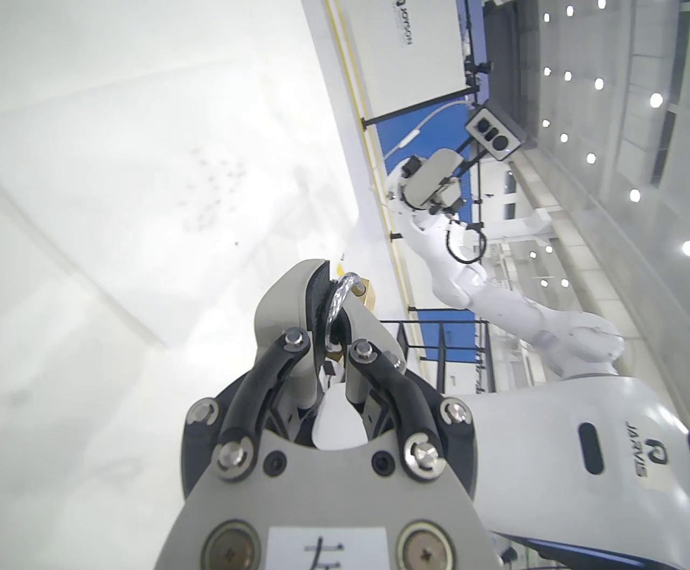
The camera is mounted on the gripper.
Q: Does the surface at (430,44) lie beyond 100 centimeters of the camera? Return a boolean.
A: true
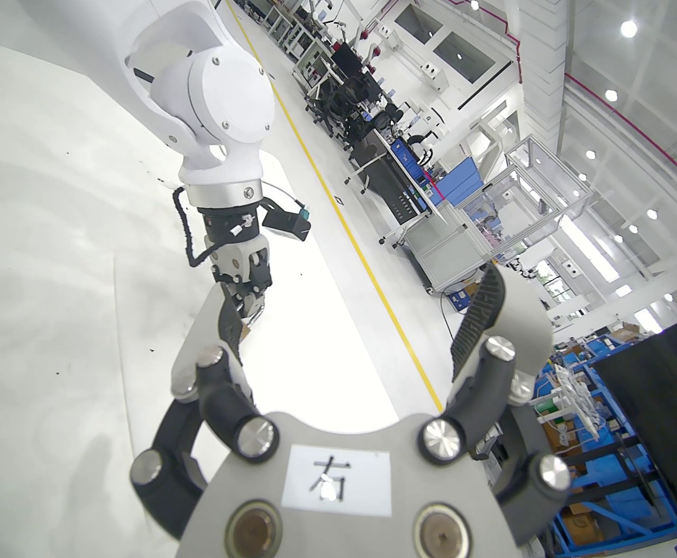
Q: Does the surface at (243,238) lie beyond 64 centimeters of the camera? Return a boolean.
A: false
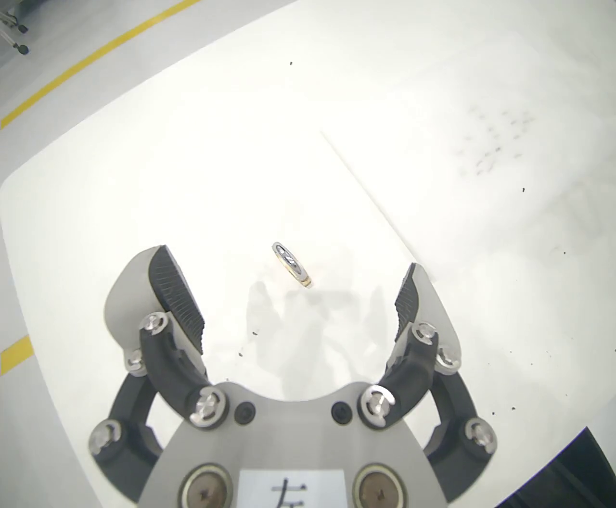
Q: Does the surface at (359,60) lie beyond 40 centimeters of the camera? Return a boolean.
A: false
